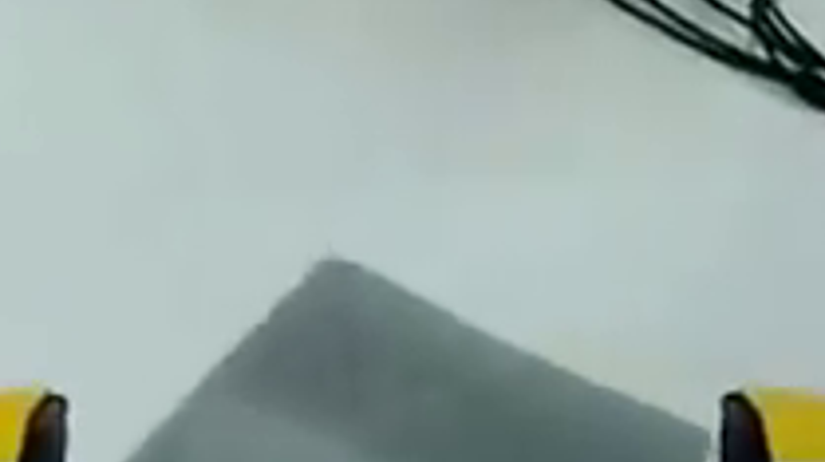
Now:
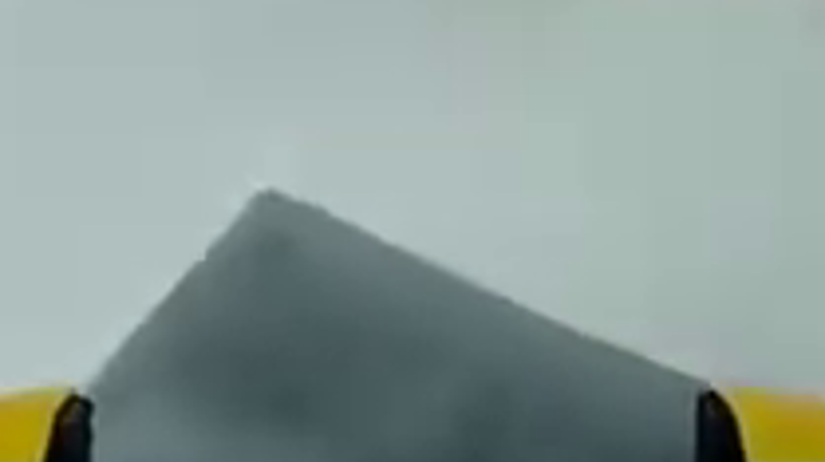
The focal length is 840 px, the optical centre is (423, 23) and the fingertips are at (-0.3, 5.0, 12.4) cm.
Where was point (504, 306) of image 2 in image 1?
[532, 359]
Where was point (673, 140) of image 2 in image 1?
[640, 226]
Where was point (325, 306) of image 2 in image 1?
[381, 354]
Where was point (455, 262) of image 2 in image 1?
[486, 325]
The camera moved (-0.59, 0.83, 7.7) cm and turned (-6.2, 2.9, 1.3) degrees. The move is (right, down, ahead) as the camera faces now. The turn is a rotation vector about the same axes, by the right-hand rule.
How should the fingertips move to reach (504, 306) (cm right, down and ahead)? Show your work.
Match in image 1: (532, 359)
Lens distortion: too large to triangulate
Estimated depth ≈ 18.9 cm
Right of the camera ≈ 1.9 cm
Down from the camera ≈ 6.7 cm
From the fingertips = (right, down, depth) - fingertips = (1.9, 6.7, 18.9) - (-0.3, 5.0, 12.4) = (2.2, 1.7, 6.5) cm
Is that point where the fingertips would close? no
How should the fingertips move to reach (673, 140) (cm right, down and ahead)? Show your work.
Match in image 1: (640, 226)
Lens distortion: small
Corrected for the turn = (640, 226) rotated by (6.2, -2.9, -1.3) degrees = (595, 126)
Shift in x = 595 - 673 = -78 px
Pixels from centre = 595 - 423 = 172 px
Depth = (focal length × move right - pixels from centre × move ahead) / shift = (840 × (-0.59) - 172 × 7.7) / (-78) = (-495.6 - 1324.4) / (-78) = -1820 / (-78) = 23.3 cm
Right of the camera ≈ 7.2 cm
Down from the camera ≈ 3.4 cm
From the fingertips = (right, down, depth) - fingertips = (7.2, 3.4, 23.3) - (-0.3, 5.0, 12.4) = (7.5, -1.6, 10.9) cm
Is that point where the fingertips would close? no
